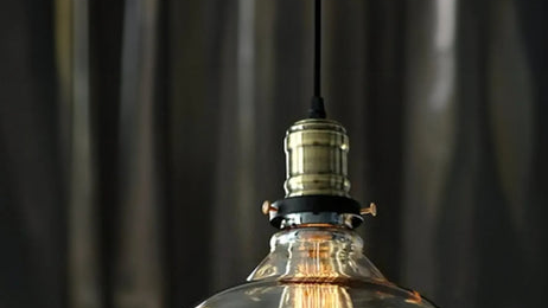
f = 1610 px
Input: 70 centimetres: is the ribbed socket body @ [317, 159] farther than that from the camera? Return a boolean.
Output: True
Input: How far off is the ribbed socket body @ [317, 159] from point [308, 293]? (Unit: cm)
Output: About 11.1 centimetres
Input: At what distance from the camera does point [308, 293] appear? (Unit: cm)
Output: About 124.9 centimetres
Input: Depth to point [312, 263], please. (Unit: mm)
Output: About 1270 millimetres
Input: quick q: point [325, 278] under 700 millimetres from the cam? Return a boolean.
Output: False
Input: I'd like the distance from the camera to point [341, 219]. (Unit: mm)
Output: About 1281 millimetres
